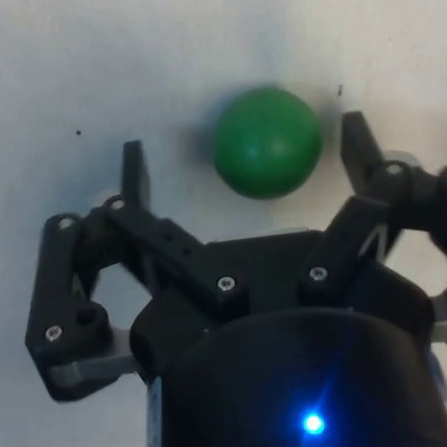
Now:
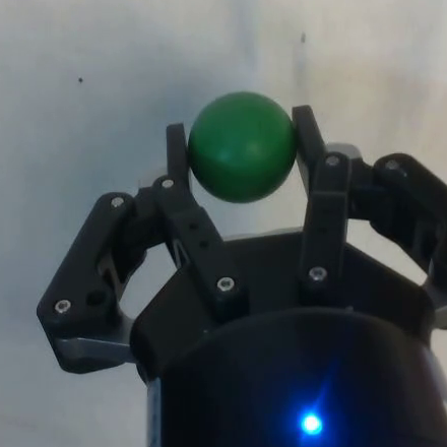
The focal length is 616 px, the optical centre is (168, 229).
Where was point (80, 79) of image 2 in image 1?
[78, 132]
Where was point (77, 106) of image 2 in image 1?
[74, 161]
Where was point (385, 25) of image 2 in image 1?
[438, 75]
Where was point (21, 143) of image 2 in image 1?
[8, 201]
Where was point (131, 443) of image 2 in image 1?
out of view
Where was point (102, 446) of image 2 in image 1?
out of view
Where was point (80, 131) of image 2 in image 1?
[77, 188]
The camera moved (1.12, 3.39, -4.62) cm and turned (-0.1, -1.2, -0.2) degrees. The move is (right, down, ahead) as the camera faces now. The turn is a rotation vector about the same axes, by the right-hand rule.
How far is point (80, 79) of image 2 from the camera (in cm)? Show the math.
Match in image 1: (78, 132)
Lens distortion: small
Without the rotation = (78, 132) rotated by (0.1, 1.2, 0.2) degrees = (91, 131)
Shift in y = 131 - 79 = 52 px
Pixels from centre = 131 - 229 = -98 px
Depth = (focal length * move down - pixels from centre * move ahead) / shift = (616 * 3.39 - (-98) * (-4.62)) / 52 = (2088.24 - 452.76) / 52 = 1635.48 / 52 = 31.5 cm
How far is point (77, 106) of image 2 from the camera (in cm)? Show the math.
Match in image 1: (74, 161)
Lens distortion: small
Without the rotation = (74, 161) rotated by (0.1, 1.2, 0.2) degrees = (87, 160)
Shift in y = 160 - 106 = 54 px
Pixels from centre = 160 - 229 = -69 px
Depth = (focal length * move down - pixels from centre * move ahead) / shift = (616 * 3.39 - (-69) * (-4.62)) / 54 = (2088.24 - 318.78) / 54 = 1769.46 / 54 = 32.8 cm
